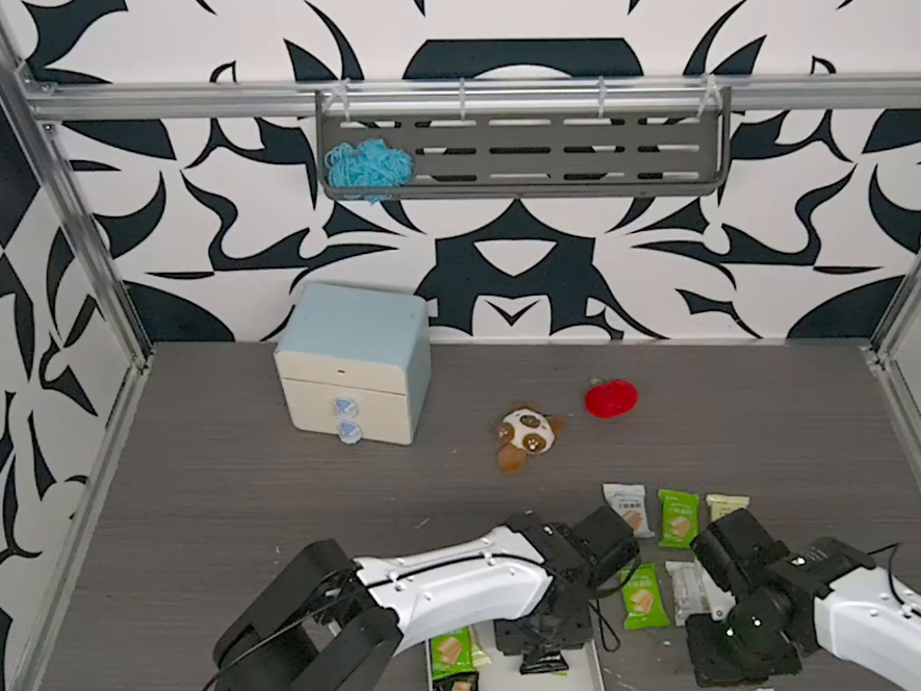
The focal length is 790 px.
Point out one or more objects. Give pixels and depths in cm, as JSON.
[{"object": "brown white plush toy", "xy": [526, 430], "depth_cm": 108.2}, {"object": "red plush heart", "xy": [615, 399], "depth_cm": 113.7}, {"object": "blue crochet item", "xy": [373, 167], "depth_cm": 92.1}]
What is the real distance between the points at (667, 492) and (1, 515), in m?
0.822
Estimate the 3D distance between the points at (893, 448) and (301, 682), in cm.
94.2
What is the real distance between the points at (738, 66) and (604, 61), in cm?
15.6
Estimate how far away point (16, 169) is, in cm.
98.4
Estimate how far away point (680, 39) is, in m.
0.910
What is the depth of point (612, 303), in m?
1.216
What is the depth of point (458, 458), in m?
1.088
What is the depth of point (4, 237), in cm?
93.1
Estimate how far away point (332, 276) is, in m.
1.167
